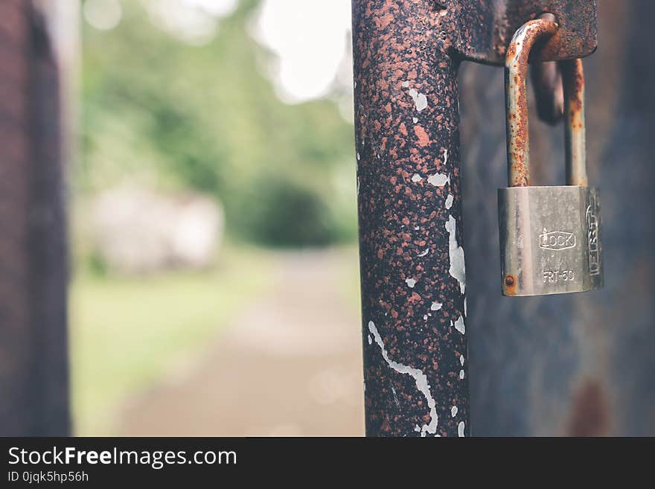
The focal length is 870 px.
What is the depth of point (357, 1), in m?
0.312
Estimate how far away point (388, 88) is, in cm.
30.8
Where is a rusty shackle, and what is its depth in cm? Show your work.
Location: (521, 106)
Edge pixels: (530, 21), (567, 184)
Apparent size = √((567 - 530)² + (184 - 21)²) = 167 px
Real size ≈ 6.0 cm
Distance = focal length · real size / apparent size = 870 · 6.0 / 167 = 31.3 cm
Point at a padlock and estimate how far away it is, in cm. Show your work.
Location: (547, 211)
Edge pixels: (536, 21), (554, 292)
Apparent size = √((554 - 536)² + (292 - 21)²) = 272 px
Real size ≈ 9.7 cm
Distance = focal length · real size / apparent size = 870 · 9.7 / 272 = 31.0 cm
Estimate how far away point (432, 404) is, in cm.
30.9
